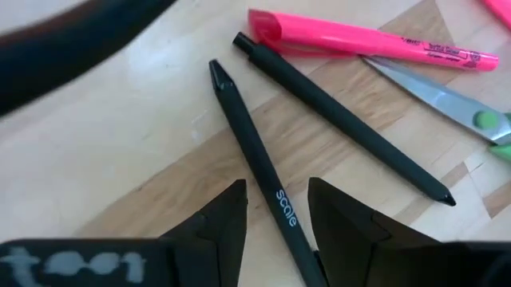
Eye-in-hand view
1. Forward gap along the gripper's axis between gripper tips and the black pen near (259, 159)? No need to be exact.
1 centimeter
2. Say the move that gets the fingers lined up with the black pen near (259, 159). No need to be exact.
left 1 centimeter and up 1 centimeter
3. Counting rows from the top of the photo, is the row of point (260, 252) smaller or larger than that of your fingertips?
larger
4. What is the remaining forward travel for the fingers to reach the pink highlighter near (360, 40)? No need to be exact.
3 centimeters
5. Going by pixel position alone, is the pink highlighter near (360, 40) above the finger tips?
yes
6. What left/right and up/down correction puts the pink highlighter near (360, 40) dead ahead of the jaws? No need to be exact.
right 4 centimeters and up 6 centimeters
